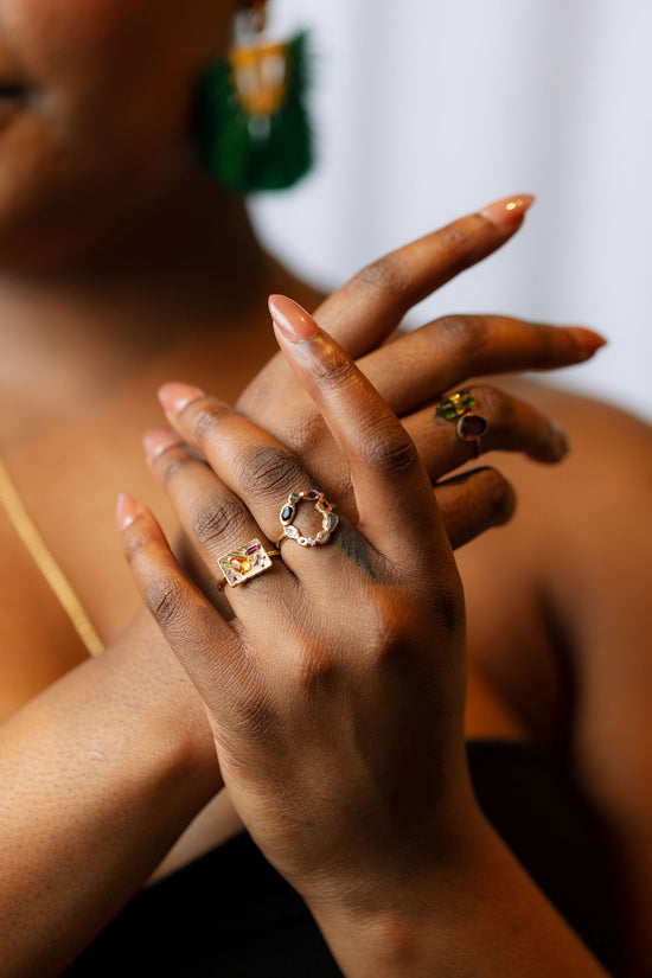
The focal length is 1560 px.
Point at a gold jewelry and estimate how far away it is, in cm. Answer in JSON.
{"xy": [464, 417], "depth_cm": 44.6}
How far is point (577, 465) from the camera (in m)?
0.562
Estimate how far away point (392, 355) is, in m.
0.445
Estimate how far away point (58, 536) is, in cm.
52.0
